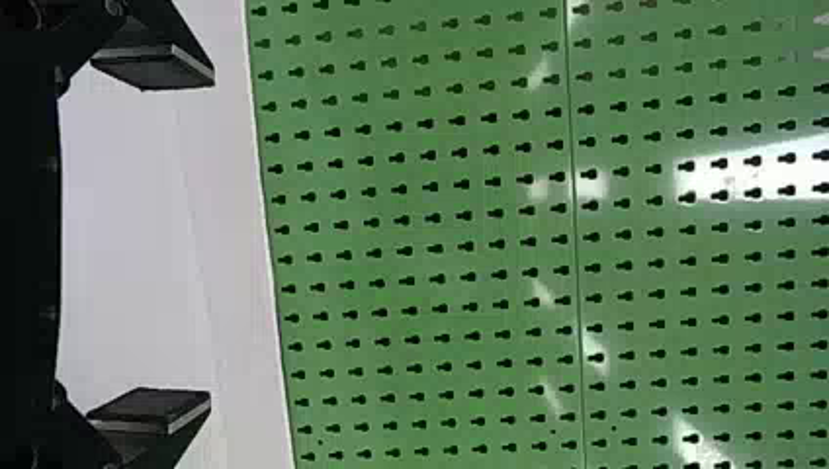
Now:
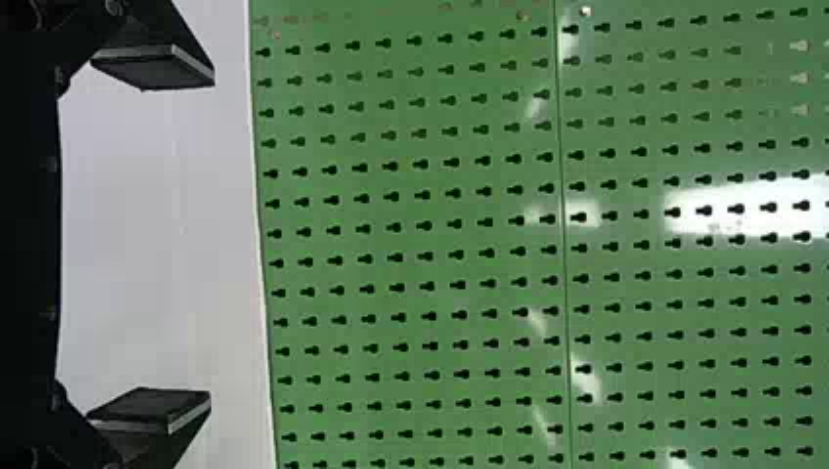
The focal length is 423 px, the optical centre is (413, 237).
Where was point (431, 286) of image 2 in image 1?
[439, 248]
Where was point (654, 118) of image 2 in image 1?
[667, 68]
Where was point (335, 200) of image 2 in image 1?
[339, 163]
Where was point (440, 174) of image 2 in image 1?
[446, 134]
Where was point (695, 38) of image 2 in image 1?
out of view
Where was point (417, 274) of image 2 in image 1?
[424, 237]
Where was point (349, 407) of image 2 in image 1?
[359, 371]
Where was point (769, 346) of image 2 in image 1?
[784, 301]
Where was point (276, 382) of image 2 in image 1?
[287, 348]
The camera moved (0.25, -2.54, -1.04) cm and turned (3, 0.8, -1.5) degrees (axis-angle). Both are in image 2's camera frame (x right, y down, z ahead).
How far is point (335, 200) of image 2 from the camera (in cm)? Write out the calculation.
Match in image 1: (339, 163)
Lens distortion: small
Without the rotation = (339, 163) rotated by (-3, -0.8, 1.5) degrees = (335, 184)
Shift in y = 184 - 200 = -16 px
Pixels from centre = 184 - 237 = -53 px
Depth = (focal length * move down - pixels from centre * move ahead) / shift = (423 * (-2.54) - (-53) * (-1.04)) / (-16) = (-1074.42 - 55.12) / (-16) = -1129.54 / (-16) = 70.6 cm
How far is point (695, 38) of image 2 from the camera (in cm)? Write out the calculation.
Match in image 1: out of view, so can't triangulate
Depth: about 65.9 cm
